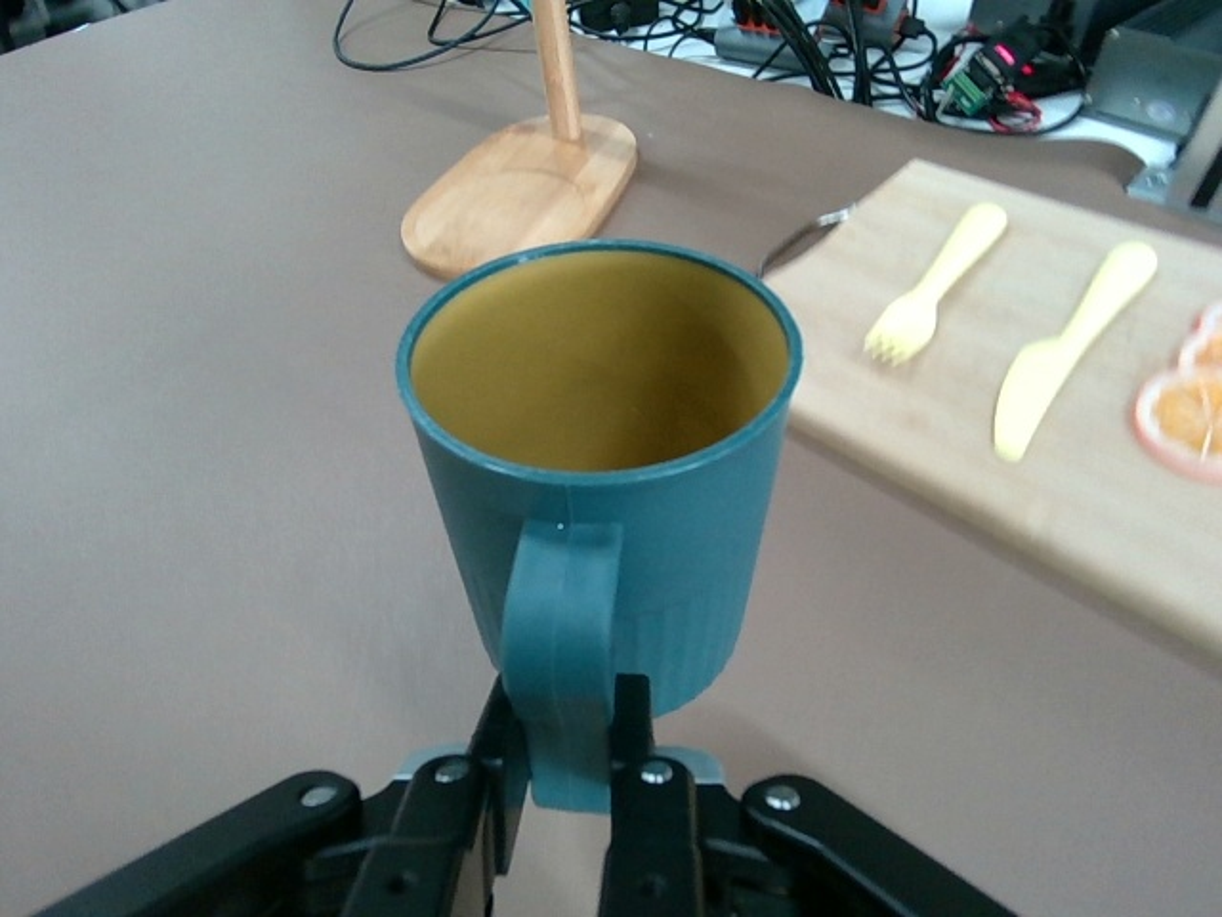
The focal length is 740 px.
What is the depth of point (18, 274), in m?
0.547
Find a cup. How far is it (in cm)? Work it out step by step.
Pixel: (596, 386)
Opposite edges: (561, 245), (705, 686)
Size in the image = √((705 - 561)² + (686 - 245)²) = 464 px
Actual size ≈ 11.0 cm
Depth = focal length × actual size / size in the image = 740 × 11.0 / 464 = 17.5 cm
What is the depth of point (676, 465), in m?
0.126
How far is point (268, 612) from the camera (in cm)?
32.9
